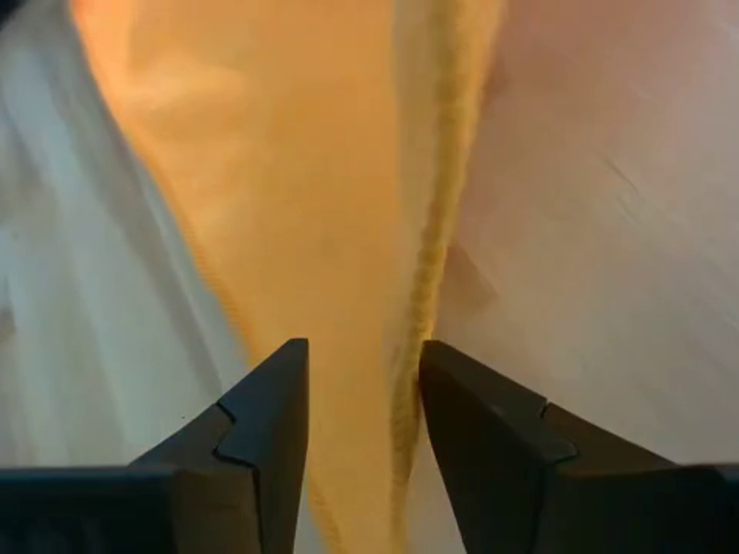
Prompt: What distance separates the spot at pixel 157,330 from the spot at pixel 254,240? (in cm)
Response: Approx. 5.2 cm.

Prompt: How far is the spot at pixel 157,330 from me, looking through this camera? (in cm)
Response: Approx. 17.8 cm.

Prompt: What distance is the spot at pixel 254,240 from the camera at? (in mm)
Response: Approx. 167 mm.

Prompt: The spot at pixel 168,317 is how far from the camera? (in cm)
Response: Approx. 17.8 cm.

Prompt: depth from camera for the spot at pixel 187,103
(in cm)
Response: Approx. 19.3 cm.

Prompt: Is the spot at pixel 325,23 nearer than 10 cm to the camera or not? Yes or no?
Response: No.

